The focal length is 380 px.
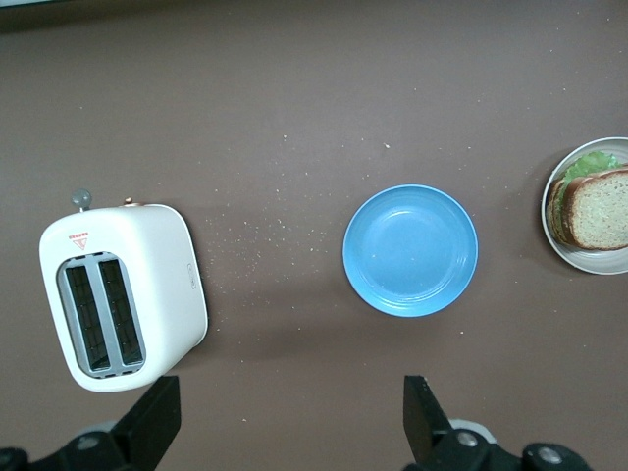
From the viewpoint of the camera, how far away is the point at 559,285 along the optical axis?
22.94 inches

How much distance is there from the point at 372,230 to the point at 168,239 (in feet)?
0.956

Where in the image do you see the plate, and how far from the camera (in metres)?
(590, 260), 0.566 metres

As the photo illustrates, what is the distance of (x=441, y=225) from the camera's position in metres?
0.570

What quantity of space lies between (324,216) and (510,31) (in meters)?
0.382

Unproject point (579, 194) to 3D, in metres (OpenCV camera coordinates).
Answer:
(0.348, -0.060, 0.499)

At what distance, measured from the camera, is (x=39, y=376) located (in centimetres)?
62.7

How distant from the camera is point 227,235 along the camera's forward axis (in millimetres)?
593

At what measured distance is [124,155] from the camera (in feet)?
1.926

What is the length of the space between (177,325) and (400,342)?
33.7cm

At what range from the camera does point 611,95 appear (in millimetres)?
552

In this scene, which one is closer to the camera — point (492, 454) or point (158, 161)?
point (492, 454)

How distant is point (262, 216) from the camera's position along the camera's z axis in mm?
589

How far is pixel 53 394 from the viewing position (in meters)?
0.630

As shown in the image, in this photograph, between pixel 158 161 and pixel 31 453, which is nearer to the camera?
pixel 158 161

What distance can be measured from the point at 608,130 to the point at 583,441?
0.488 metres

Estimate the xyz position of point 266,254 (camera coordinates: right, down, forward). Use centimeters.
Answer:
(-7.9, 2.3, 59.5)
